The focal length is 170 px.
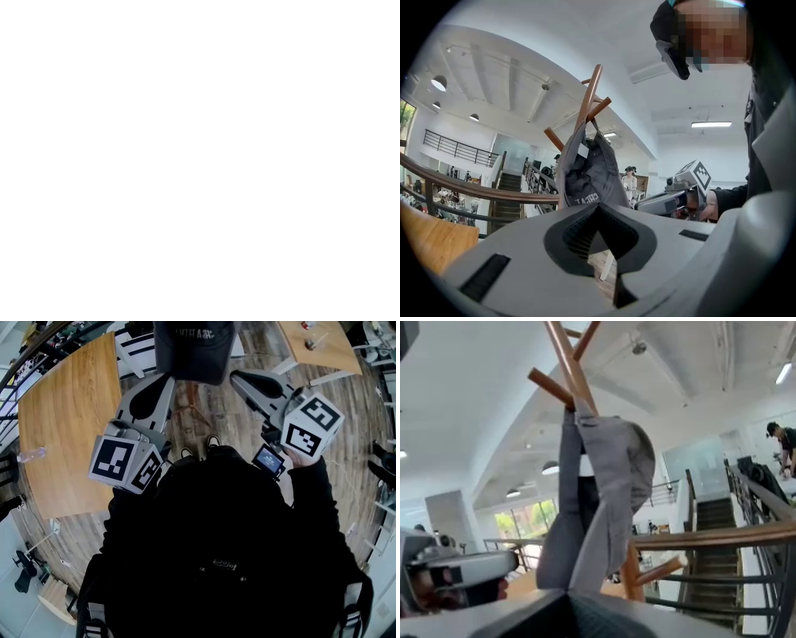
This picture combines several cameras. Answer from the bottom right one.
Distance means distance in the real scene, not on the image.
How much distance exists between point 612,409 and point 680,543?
5.018 meters

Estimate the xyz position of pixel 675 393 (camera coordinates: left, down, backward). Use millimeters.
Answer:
(-2363, -2611, -4840)

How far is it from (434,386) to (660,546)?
3.565 meters

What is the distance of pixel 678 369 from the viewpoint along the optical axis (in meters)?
3.671

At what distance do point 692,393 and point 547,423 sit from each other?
449.8 centimetres

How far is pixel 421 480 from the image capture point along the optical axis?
97.73 inches

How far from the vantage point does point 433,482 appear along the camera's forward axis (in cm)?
266.4

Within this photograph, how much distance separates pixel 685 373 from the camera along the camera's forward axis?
3878 millimetres

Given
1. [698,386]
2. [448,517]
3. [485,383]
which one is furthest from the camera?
[698,386]

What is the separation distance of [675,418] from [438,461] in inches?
276.83

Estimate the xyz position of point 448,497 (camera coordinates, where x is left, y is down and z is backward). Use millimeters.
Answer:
(3844, 327, -3295)

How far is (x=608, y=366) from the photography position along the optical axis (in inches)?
127.07

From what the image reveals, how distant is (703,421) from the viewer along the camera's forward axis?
17.060 feet

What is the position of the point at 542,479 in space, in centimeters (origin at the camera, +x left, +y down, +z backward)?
(202.8, -3.3, -599.9)

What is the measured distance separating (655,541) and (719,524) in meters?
5.232

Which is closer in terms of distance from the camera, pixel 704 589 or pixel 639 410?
pixel 704 589

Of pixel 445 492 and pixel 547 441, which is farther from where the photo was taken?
pixel 547 441

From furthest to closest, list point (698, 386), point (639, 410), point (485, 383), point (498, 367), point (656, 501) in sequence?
point (656, 501)
point (639, 410)
point (698, 386)
point (485, 383)
point (498, 367)

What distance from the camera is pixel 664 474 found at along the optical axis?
7001 mm

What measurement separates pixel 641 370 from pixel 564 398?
425.4cm

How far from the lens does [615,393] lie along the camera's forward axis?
13.761 ft

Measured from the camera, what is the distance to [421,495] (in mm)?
2446

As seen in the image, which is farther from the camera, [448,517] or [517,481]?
[517,481]
